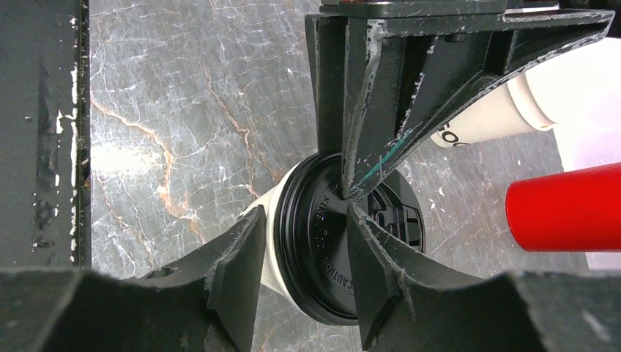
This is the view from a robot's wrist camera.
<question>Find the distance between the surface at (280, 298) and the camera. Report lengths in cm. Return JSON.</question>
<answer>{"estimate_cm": 25.6}</answer>
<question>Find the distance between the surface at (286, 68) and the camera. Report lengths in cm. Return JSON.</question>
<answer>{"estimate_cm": 30.5}</answer>
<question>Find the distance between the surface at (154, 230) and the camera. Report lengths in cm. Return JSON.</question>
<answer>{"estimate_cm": 22.1}</answer>
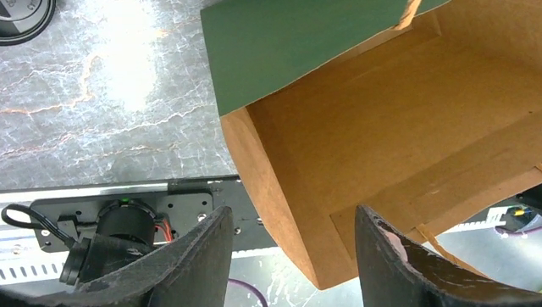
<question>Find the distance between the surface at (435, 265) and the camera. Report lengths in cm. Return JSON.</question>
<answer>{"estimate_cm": 8.1}</answer>
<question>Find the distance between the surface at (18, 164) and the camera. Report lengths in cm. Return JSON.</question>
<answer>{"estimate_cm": 40.3}</answer>
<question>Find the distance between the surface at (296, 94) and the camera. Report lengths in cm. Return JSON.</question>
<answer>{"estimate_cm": 35.3}</answer>
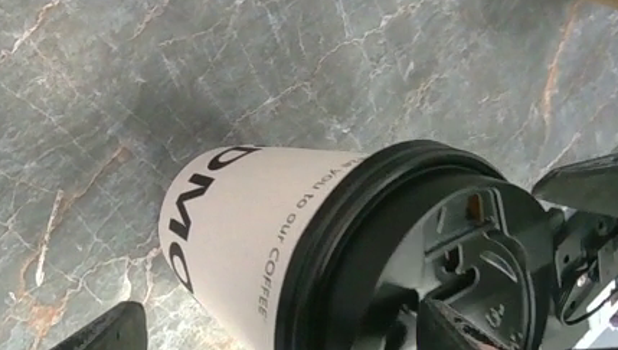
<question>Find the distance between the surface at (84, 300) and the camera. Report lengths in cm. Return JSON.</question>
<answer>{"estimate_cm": 22.4}</answer>
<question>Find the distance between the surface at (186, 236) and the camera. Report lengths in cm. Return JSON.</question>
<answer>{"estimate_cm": 20.8}</answer>
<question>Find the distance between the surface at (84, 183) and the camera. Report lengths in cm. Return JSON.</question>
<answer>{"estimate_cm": 21.7}</answer>
